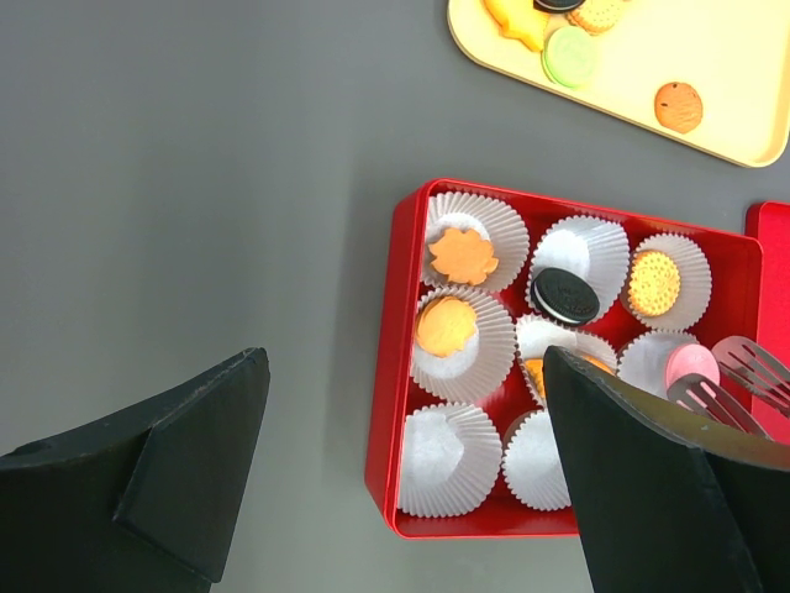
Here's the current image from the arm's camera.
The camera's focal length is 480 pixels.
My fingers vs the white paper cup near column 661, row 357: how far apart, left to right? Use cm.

18.5 centimetres to the right

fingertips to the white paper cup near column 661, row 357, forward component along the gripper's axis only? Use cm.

10.9 centimetres

